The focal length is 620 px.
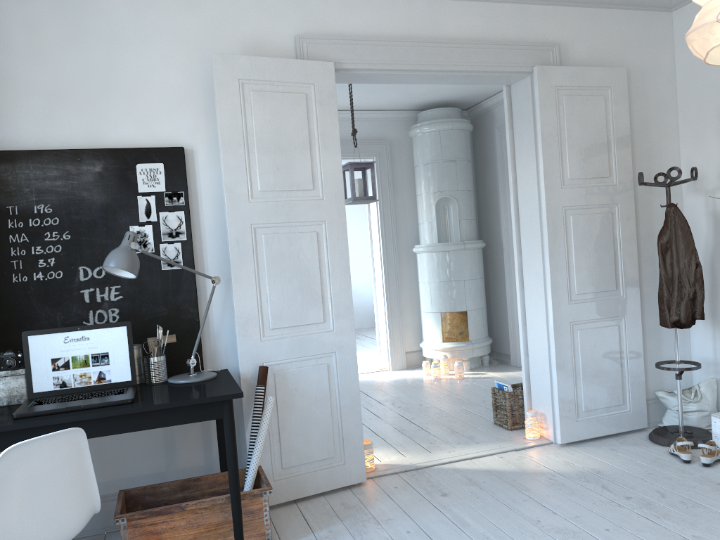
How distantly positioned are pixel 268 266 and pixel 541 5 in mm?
2375

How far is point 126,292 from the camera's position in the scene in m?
3.11

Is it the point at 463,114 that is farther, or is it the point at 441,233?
the point at 463,114

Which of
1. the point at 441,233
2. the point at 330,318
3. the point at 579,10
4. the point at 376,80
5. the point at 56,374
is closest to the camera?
the point at 56,374

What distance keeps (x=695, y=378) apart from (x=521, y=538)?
2257 mm

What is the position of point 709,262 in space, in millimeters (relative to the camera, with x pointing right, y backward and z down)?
(2282, -4075, -123)

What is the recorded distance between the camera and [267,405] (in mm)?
2993

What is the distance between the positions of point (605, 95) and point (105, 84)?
9.65ft

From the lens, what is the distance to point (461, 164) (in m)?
6.44

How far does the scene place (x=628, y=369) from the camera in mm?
4019

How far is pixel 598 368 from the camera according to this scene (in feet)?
12.9

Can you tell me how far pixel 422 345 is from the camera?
666cm

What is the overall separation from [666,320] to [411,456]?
1.76 metres

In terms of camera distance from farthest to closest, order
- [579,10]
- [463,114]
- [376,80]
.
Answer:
[463,114] → [579,10] → [376,80]

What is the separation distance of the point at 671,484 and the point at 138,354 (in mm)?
2743

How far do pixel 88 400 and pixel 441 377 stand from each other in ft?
13.8

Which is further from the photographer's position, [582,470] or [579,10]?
[579,10]

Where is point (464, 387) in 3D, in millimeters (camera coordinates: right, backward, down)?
(959, -5726, 976)

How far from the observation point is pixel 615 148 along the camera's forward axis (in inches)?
156

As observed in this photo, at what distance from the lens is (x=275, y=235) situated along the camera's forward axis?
10.7 feet

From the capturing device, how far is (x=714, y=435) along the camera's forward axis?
3.64 meters

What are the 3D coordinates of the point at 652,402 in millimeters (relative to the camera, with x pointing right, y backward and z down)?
(1951, -4154, 807)

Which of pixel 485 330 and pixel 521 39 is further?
pixel 485 330
